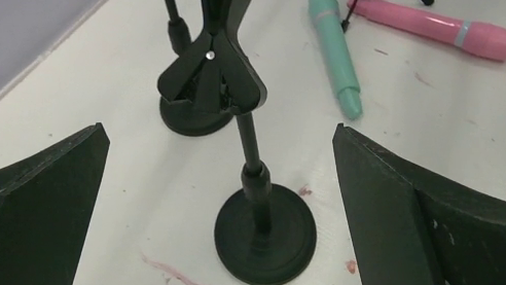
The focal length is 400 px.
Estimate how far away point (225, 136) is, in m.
0.523
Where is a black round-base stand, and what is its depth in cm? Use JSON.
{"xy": [182, 120], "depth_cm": 53.2}
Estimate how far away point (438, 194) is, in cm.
8.4
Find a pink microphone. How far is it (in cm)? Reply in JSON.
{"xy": [483, 40], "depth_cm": 53.0}
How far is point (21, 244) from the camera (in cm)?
9.1
